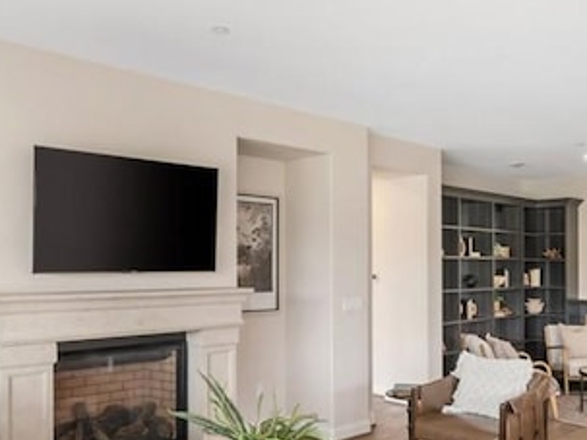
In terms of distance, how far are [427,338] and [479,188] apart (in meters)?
2.64

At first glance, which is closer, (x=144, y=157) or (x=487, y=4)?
(x=487, y=4)

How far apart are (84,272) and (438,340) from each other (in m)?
3.80

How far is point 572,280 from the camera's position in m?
8.24

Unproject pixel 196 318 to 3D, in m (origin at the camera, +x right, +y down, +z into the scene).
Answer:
(-0.62, 0.64, 4.02)

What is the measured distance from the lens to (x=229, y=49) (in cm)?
362

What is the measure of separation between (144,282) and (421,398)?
6.54 ft

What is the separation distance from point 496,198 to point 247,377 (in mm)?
4140

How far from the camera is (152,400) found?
400cm

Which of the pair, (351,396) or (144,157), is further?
(351,396)

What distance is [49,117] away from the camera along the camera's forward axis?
3.64 meters

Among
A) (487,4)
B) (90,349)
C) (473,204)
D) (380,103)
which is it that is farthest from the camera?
(473,204)

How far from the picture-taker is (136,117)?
4.01m

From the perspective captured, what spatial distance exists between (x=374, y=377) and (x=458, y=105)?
3360mm

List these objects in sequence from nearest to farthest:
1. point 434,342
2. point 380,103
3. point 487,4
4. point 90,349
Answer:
point 487,4
point 90,349
point 380,103
point 434,342

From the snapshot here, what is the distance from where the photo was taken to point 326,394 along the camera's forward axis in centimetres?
515

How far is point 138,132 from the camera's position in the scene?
4017mm

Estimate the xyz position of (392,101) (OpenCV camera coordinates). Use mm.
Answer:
(720, -841, 4726)

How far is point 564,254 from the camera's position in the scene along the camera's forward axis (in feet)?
27.1

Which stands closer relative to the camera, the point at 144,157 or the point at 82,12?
the point at 82,12

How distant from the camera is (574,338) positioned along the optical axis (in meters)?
7.04

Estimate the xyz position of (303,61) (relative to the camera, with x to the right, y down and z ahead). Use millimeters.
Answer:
(58, -909, 3813)

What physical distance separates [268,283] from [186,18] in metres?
2.56
